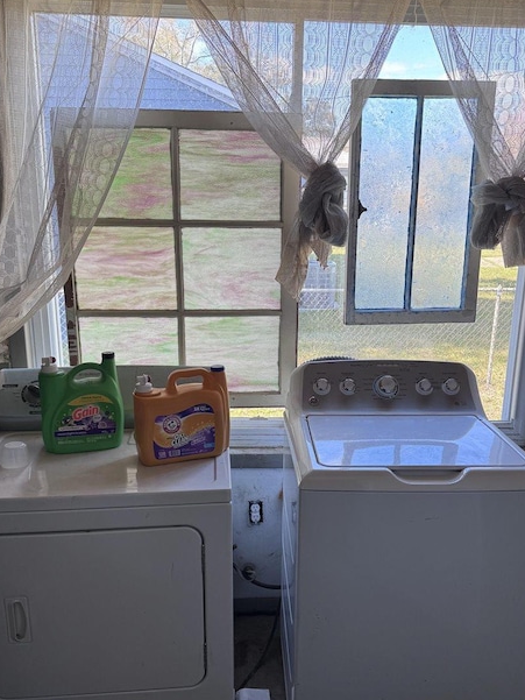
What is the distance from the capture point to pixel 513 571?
5.38ft

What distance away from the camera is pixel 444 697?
172 cm

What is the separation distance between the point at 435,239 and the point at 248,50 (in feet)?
3.01

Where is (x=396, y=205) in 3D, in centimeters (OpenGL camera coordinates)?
(49, 52, -235)

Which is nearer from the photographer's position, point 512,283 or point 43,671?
point 43,671

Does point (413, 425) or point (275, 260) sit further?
point (275, 260)

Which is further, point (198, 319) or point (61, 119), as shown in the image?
point (198, 319)

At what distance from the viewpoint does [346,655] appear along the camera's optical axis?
1685 mm

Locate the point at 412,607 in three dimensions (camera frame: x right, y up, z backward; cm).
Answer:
(40, -68, -165)

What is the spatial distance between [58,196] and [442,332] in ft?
4.86

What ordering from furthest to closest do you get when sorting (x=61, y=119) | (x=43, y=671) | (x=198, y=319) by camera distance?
(x=198, y=319), (x=61, y=119), (x=43, y=671)

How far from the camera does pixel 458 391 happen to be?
205 centimetres

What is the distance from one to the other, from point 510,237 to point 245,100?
1008 millimetres

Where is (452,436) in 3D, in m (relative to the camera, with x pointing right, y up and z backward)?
(0.55, -0.25, -1.84)

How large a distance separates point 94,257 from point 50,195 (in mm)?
319

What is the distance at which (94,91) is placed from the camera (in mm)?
2024

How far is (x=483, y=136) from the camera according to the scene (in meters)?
2.14

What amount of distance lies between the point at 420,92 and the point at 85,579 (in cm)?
190

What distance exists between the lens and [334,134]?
2124 millimetres

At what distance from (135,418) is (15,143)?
3.21 feet

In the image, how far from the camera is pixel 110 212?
2.30 metres

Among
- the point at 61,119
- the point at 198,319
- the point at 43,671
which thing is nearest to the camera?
the point at 43,671

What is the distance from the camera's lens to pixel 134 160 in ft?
7.50
